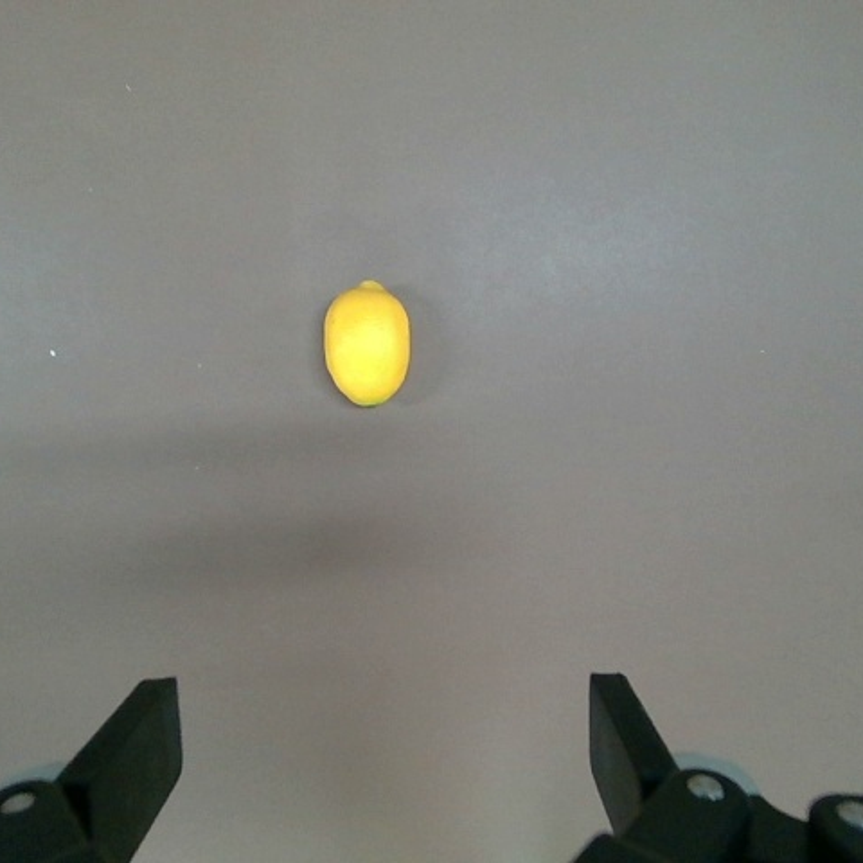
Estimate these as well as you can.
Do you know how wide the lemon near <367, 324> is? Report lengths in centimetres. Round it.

I'd put it at 6 centimetres.

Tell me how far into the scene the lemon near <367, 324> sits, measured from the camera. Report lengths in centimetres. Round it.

49 centimetres.

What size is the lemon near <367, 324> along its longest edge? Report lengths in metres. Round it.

0.09 metres end to end.

